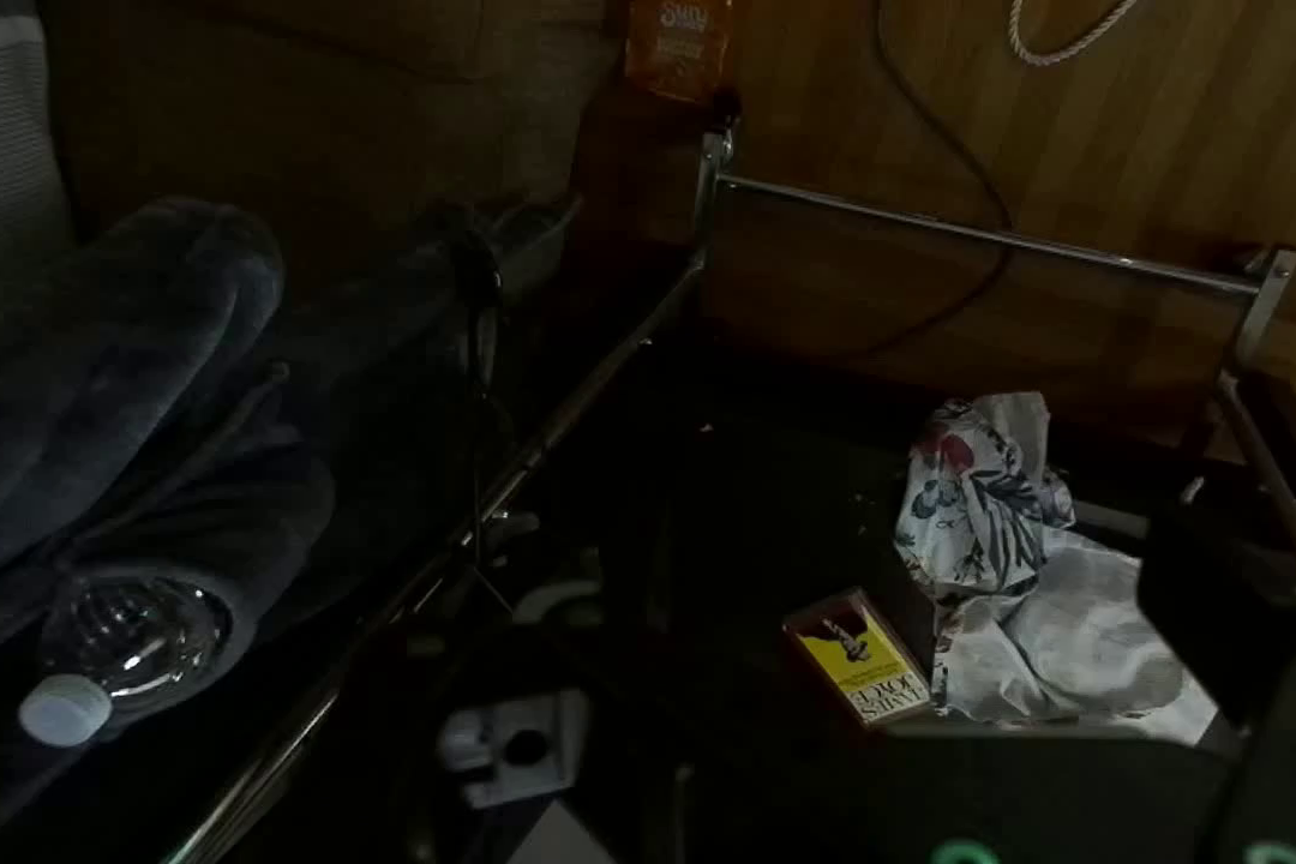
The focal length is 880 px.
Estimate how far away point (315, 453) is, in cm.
54.0
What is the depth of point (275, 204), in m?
0.901
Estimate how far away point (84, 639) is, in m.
0.400
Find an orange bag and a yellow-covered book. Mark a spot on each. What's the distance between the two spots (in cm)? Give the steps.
Orange bag: pixel (661, 70), depth ~ 114.2 cm
Yellow-covered book: pixel (843, 634), depth ~ 98.1 cm
Difference across the image ~ 72.8 cm
Depth difference = 114.2 - 98.1 = 16.1 cm
Distance = sqrt(difference across the image**2 + depth difference**2) = sqrt(72.8**2 + 16.1**2) = 74.6 cm
